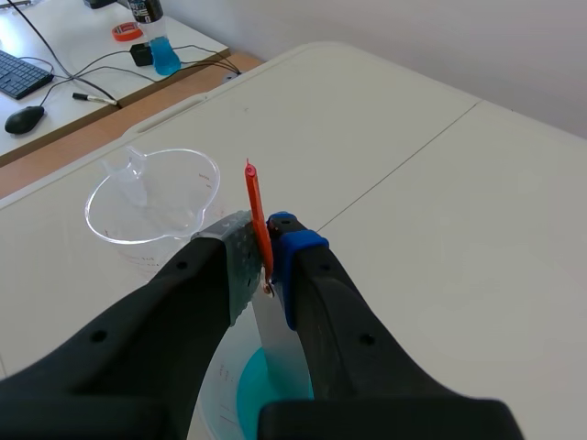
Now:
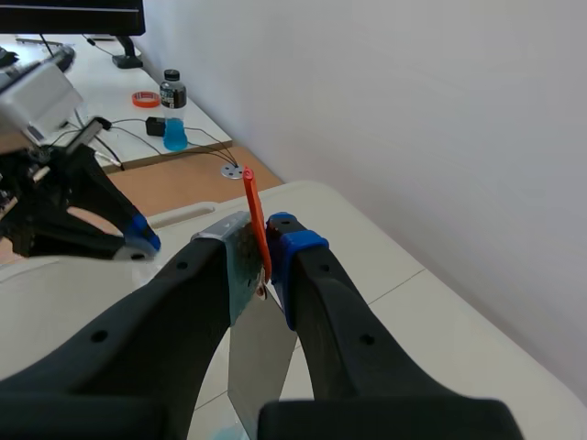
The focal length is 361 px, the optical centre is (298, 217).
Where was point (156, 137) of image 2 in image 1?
[146, 67]
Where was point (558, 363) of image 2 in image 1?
out of view
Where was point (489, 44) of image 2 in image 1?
out of view
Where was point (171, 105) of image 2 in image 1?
[147, 19]
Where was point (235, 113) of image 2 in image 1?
[222, 14]
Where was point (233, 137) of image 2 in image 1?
[229, 44]
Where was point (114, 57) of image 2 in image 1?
[86, 0]
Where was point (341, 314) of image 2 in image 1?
on the gripper
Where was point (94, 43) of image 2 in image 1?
out of view
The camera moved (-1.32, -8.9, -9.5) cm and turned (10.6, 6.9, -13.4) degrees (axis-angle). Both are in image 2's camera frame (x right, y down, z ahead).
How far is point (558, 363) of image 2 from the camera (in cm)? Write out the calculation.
Match in image 1: out of view, so can't triangulate
Estimated depth ≈ 58.1 cm
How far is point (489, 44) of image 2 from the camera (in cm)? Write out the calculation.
Match in image 1: out of view, so can't triangulate
Estimated depth ≈ 52.5 cm
